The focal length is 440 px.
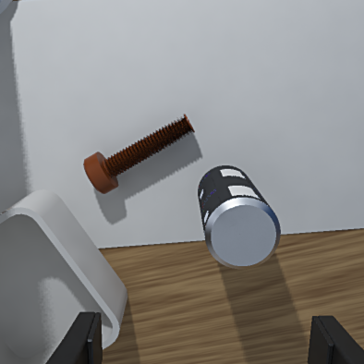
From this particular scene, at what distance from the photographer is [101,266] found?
43.1 centimetres

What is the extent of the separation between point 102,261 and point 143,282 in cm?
5.2

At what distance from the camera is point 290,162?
1.417 feet

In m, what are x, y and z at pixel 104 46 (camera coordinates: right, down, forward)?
(-0.071, -0.124, 0.408)

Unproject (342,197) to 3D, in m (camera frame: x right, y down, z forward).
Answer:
(0.157, 0.015, 0.440)

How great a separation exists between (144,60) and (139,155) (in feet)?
0.290

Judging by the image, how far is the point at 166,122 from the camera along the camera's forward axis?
423mm

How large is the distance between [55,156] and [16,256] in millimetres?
113

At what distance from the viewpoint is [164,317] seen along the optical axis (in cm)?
46.9

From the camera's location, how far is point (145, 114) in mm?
421

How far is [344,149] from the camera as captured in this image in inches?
16.92

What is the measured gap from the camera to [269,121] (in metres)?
0.423

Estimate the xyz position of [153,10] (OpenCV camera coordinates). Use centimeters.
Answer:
(-2.6, -15.4, 40.2)

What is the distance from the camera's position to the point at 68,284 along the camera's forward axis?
0.455 metres

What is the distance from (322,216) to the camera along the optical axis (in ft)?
1.456
